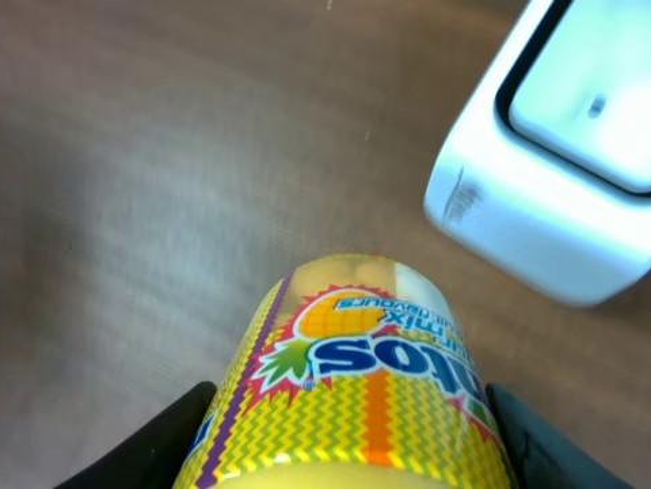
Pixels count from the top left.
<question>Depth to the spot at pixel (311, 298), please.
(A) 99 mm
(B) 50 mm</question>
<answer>(A)</answer>
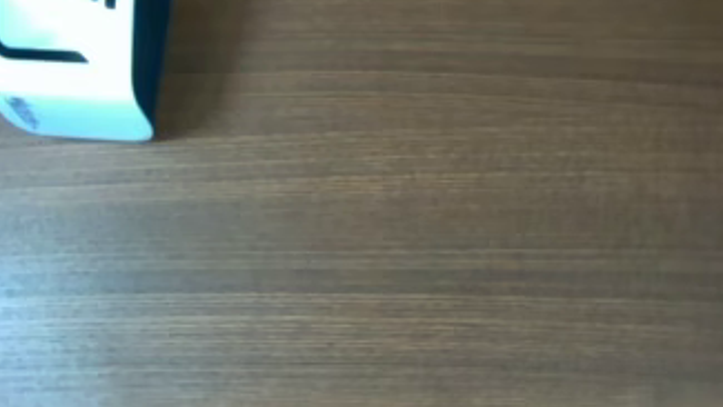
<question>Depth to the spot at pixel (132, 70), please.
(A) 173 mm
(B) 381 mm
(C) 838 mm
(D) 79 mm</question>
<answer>(B)</answer>
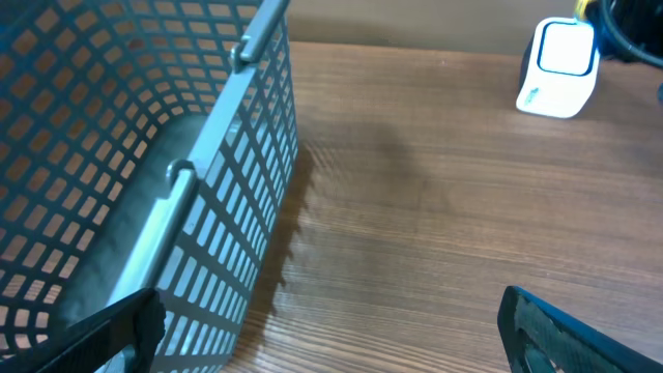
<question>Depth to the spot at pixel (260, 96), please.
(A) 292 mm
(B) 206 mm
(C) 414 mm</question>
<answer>(A)</answer>
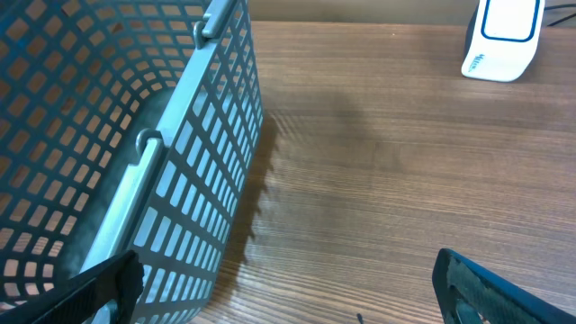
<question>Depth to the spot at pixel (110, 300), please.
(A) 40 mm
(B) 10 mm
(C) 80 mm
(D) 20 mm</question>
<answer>(C)</answer>
